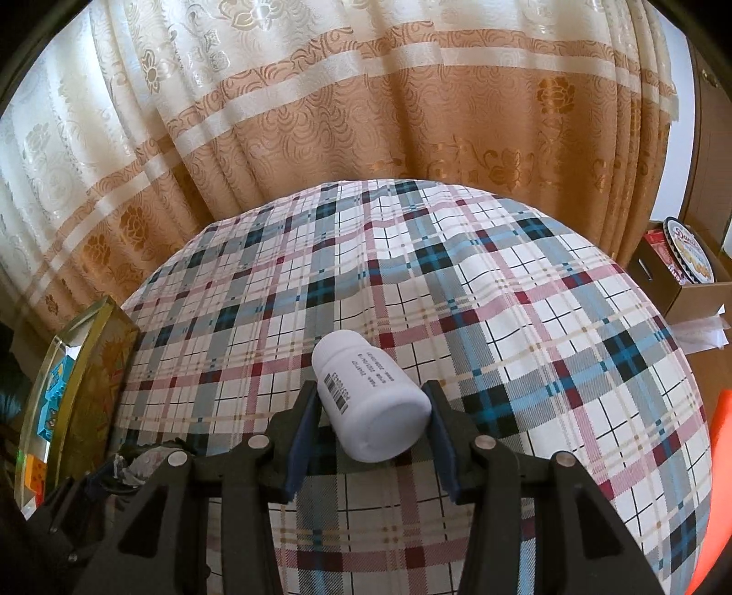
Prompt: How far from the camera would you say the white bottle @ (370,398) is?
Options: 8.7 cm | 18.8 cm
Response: 8.7 cm

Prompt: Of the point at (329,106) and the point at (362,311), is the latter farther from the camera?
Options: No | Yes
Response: No

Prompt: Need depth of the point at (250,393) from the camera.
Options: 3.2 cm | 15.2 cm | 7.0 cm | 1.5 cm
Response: 15.2 cm

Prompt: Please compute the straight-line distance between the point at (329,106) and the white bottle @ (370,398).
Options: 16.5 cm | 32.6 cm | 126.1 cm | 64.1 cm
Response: 32.6 cm

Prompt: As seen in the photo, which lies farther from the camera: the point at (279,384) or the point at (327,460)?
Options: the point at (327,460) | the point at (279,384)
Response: the point at (279,384)

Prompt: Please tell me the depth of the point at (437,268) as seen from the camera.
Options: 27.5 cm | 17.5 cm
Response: 17.5 cm

